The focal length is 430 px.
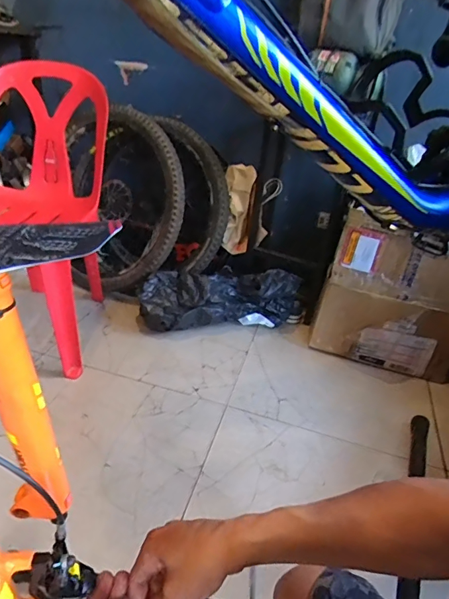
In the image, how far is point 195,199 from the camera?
64.45 inches

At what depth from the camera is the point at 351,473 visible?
1.069 metres

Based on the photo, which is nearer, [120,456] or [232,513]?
[232,513]

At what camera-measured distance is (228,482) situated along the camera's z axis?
3.308 ft

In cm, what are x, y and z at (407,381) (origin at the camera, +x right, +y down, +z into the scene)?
(60.1, 27.1, 140.4)

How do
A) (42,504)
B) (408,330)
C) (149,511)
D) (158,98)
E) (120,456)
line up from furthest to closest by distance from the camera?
1. (158,98)
2. (408,330)
3. (120,456)
4. (149,511)
5. (42,504)

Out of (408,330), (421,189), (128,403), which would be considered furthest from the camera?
(408,330)

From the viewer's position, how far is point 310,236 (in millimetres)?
1866

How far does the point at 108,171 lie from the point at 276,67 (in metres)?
1.509

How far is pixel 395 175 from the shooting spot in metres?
0.437

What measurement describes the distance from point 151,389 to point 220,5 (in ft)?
3.597

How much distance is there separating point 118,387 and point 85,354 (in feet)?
0.558

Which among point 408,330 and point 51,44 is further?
point 51,44

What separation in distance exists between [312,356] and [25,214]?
3.489 ft

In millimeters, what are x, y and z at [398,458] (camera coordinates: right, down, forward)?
(461, 421, 1135)

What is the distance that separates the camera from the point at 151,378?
4.289 ft

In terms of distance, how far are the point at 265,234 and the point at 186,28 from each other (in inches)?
50.70

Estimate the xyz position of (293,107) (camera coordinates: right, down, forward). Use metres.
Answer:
(0.057, -0.159, 0.353)

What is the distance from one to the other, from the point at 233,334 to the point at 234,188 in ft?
1.830

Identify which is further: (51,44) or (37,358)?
(51,44)

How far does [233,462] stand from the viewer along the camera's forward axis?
41.55 inches

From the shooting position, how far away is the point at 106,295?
1.645m

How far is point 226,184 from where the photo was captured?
1574mm
